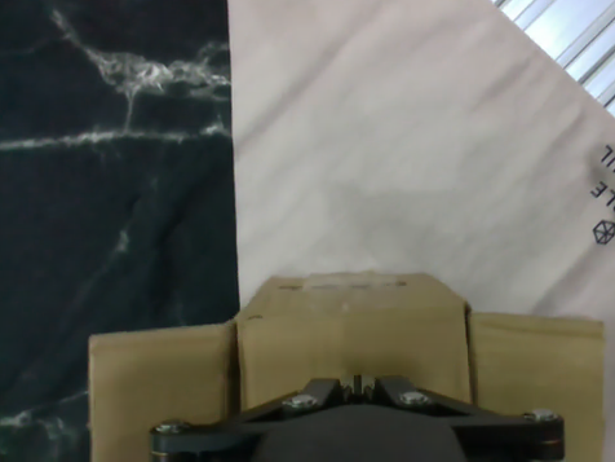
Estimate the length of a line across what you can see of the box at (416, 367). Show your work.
Actual size ≈ 21.2 cm
Edge pixels: (89, 367), (602, 367)
Apparent size = 602 − 89 = 513 px
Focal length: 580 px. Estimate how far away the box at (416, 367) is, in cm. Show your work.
Distance = focal length × actual size ÷ apparent size = 580 × 21.2 ÷ 513 = 24.0 cm
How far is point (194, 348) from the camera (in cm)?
25.4
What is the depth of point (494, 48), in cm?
40.4
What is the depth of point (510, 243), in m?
0.41
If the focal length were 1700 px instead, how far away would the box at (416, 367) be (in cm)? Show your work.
Distance = focal length × actual size ÷ apparent size = 1700 × 21.2 ÷ 513 = 70.3 cm
